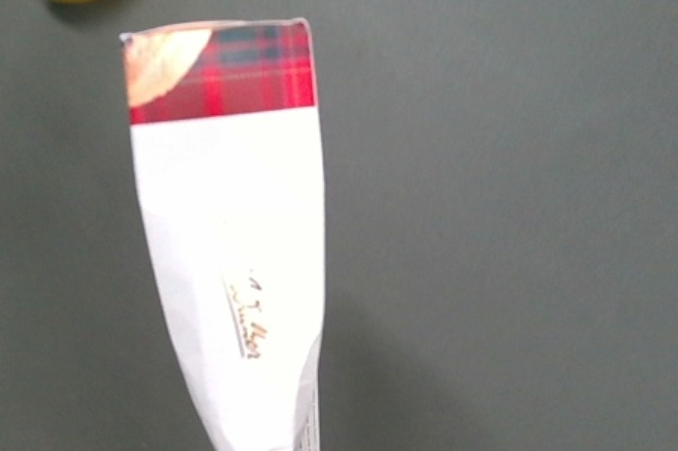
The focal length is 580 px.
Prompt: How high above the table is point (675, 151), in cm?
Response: 0.0 centimetres

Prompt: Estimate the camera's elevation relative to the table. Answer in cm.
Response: 34.3 centimetres

